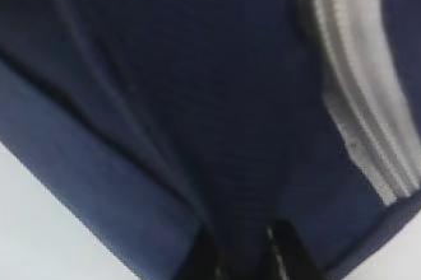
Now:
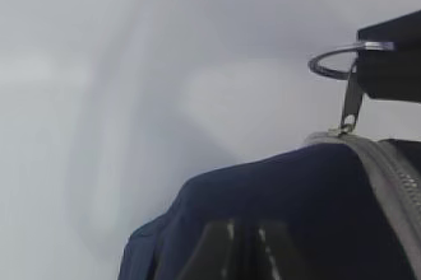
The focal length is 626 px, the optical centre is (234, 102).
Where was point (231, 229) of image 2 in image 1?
on the gripper
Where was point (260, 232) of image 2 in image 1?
on the gripper
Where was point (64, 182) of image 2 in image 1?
out of view
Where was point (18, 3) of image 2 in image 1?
out of view
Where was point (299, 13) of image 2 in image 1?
out of view
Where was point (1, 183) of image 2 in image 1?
out of view
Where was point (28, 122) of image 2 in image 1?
out of view
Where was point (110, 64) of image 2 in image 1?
out of view
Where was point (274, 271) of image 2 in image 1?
on the gripper
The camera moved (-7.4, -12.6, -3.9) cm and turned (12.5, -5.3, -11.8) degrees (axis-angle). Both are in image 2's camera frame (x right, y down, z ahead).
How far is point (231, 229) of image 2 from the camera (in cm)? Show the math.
Same point in image 1: it moves with the camera, so can't triangulate
Depth by eye: about 11.1 cm
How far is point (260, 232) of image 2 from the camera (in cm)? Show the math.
Same point in image 1: it moves with the camera, so can't triangulate
Depth by eye: about 10.9 cm
